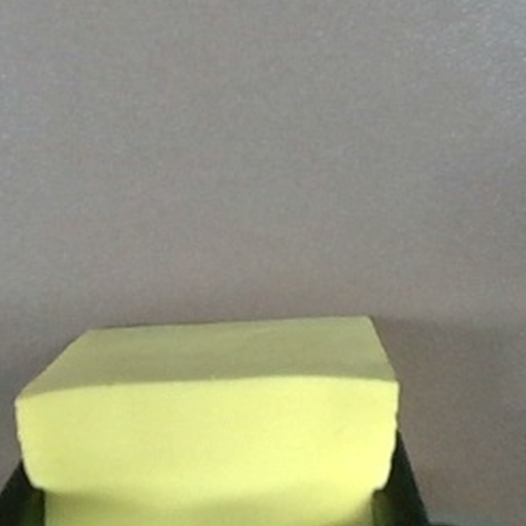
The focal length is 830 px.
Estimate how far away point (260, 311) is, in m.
0.19
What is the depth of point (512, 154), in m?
0.19
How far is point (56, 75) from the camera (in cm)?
19.1
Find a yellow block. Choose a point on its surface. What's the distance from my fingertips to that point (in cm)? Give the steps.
Where the fingertips would meet: pixel (219, 463), depth ≈ 16.4 cm
Yellow block: pixel (209, 458), depth ≈ 12.9 cm
Forward = object depth − fingertip depth = 12.9 − 16.4 = -3.5 cm
Right of the fingertips ≈ 0.1 cm
Down from the fingertips ≈ -1.3 cm
Total distance = √(forward² + right² + down²) = √((-3.5)² + 0.1² + (-1.3)²) = 3.7 cm
